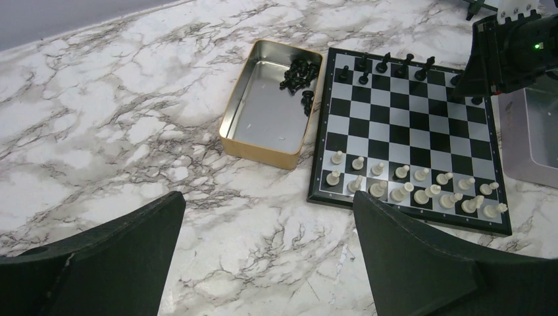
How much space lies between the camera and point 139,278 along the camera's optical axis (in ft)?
0.33

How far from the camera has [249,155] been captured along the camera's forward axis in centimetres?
41.0

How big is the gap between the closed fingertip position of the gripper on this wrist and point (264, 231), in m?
0.25

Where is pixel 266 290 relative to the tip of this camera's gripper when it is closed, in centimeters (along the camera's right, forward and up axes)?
(-1.2, 20.7, -14.3)

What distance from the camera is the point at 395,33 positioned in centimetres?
55.0

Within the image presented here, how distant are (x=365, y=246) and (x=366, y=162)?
0.30m

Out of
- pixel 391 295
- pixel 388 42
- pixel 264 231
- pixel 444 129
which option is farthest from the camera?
pixel 388 42

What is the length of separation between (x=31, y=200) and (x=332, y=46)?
534 mm

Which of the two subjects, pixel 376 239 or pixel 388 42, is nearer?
pixel 376 239

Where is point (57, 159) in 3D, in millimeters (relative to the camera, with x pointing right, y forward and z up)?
(-330, 415, 3)

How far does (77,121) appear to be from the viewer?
1.453 feet

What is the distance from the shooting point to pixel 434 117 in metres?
0.45

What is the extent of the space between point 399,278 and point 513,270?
49 millimetres

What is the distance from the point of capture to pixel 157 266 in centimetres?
11.6

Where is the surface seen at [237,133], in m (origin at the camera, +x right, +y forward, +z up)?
(-0.068, 0.443, 0.043)

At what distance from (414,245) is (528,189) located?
482 millimetres

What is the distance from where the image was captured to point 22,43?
508 millimetres

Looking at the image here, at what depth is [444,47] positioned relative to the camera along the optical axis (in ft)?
1.77

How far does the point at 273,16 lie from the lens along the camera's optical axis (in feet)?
1.82

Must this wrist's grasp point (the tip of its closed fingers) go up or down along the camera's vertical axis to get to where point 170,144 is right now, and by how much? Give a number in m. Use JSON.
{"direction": "up", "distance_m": 0.044}

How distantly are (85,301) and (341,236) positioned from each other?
0.35 meters

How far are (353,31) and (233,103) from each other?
11.41 inches

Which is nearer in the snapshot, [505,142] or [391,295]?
[391,295]

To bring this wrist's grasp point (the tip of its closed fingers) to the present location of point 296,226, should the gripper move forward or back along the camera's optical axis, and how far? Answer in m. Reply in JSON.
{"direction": "forward", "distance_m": 0.242}

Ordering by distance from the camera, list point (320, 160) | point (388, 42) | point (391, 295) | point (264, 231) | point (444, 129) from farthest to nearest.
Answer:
point (388, 42) → point (444, 129) → point (320, 160) → point (264, 231) → point (391, 295)

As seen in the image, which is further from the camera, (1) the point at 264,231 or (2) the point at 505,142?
(2) the point at 505,142

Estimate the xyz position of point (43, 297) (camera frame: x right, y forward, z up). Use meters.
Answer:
(-0.051, 0.060, -0.029)
